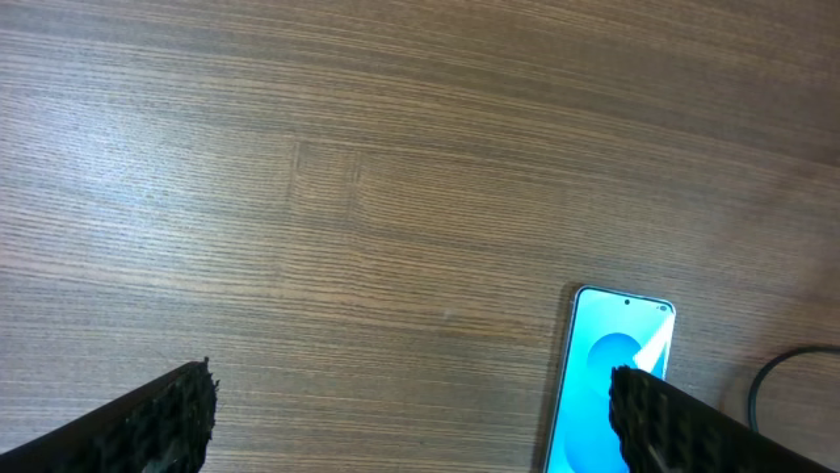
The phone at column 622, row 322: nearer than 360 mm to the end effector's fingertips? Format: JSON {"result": true}
